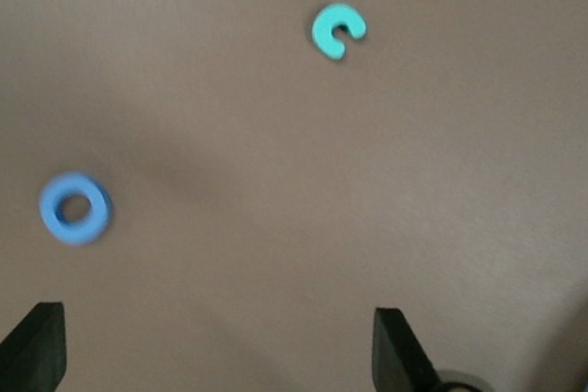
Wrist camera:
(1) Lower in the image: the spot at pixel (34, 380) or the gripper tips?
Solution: The spot at pixel (34, 380).
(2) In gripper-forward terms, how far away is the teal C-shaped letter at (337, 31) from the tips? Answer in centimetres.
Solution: 10.6 centimetres.
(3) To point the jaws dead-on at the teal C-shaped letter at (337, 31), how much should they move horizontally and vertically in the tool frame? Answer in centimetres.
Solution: Right 5.2 centimetres / up 10.4 centimetres.
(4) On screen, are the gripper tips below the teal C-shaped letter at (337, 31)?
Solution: Yes.
